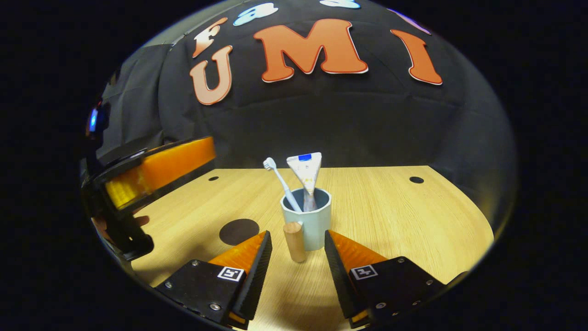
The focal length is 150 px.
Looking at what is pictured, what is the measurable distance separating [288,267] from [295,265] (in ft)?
0.036

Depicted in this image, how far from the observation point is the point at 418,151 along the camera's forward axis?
1.346ft

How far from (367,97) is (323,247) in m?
0.485

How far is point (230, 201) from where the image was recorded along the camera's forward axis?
0.411 meters

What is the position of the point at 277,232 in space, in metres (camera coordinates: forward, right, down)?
(0.265, -0.027, 0.111)

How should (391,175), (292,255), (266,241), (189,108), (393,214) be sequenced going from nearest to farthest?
1. (266,241)
2. (292,255)
3. (393,214)
4. (391,175)
5. (189,108)

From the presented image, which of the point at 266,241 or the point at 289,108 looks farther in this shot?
the point at 289,108

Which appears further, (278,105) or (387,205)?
(278,105)

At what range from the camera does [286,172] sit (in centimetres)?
58.9

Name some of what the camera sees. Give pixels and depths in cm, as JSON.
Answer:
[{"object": "wooden worktop", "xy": [390, 216], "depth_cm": 25.3}, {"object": "cup", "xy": [307, 219], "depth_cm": 18.1}]

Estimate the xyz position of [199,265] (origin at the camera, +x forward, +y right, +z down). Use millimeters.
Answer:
(67, -59, 62)

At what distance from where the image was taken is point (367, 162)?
1.663 feet

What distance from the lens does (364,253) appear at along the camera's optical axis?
9.2cm

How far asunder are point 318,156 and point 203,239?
28.6 centimetres

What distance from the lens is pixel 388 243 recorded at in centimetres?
19.0

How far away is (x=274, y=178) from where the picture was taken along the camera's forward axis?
1.754 feet

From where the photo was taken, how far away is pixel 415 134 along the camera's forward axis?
0.382 meters

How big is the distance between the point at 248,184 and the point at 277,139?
221 mm
